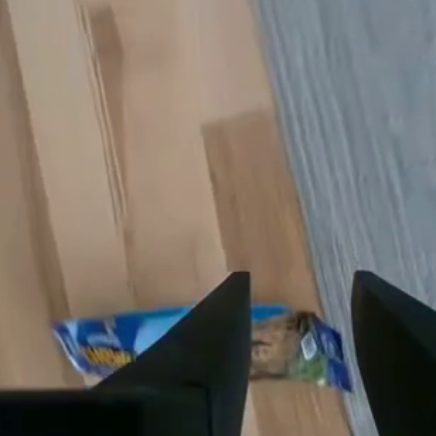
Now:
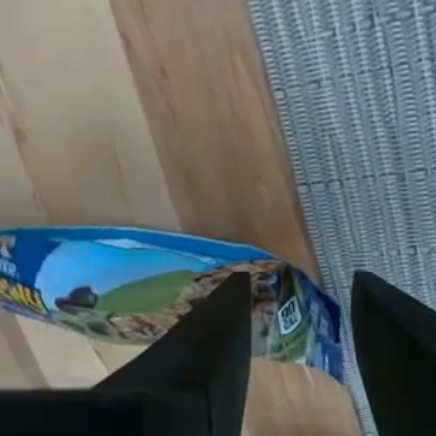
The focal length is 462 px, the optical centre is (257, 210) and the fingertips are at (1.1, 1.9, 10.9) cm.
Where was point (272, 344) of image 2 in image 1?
[300, 368]
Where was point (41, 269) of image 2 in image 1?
[136, 338]
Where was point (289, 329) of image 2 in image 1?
[310, 355]
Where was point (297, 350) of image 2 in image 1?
[317, 372]
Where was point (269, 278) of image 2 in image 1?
[294, 321]
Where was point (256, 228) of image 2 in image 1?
[285, 294]
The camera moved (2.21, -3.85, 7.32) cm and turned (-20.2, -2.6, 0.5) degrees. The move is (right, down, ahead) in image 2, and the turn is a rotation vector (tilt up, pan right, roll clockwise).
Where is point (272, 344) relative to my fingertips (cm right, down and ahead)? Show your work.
Same point in image 1: (300, 368)
Lens distortion: small
Without the rotation = (300, 368) rotated by (20.2, 2.6, -0.5) degrees = (319, 199)
Disparity in y = 199 - 344 = -145 px
Pixels from centre = 199 - 210 = -11 px
Depth = (focal length * move down - pixels from centre * move ahead) / disparity = (462 * (-3.85) - (-11) * 7.32) / (-145) = (-1778.7 - (-80.52)) / (-145) = -1698.18 / (-145) = 11.7 cm
Right of the camera = (x - centre x) * depth / focal length = (272 - 257) * 11.7 / 462 = 0.4 cm
Down from the camera = (y - centre y) * depth / focal length = (344 - 210) * 11.7 / 462 = 3.4 cm
Offset = (right, down, depth) - fingertips = (0.4, 3.4, 11.7) - (1.1, 1.9, 10.9) = (-0.7, 1.5, 0.8) cm
Between the fingers? maybe
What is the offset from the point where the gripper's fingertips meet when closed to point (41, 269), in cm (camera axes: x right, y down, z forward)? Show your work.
Same point in image 1: (136, 338)
Lens distortion: small
Without the rotation = (136, 338) rotated by (20.2, 2.6, -0.5) degrees = (162, 172)
Disparity in x = 162 - 41 = 121 px
Pixels from centre = 162 - 257 = -95 px
Depth = (focal length * move right - pixels from centre * move ahead) / disparity = (462 * 2.21 - (-95) * 7.32) / 121 = (1021.02 - (-695.4)) / 121 = 1716.42 / 121 = 14.2 cm
Right of the camera = (x - centre x) * depth / focal length = (41 - 257) * 14.2 / 462 = -6.6 cm
Down from the camera = (y - centre y) * depth / focal length = (269 - 210) * 14.2 / 462 = 1.8 cm
Offset = (right, down, depth) - fingertips = (-6.6, 1.8, 14.2) - (1.1, 1.9, 10.9) = (-7.7, -0.1, 3.3) cm
Between the fingers? no
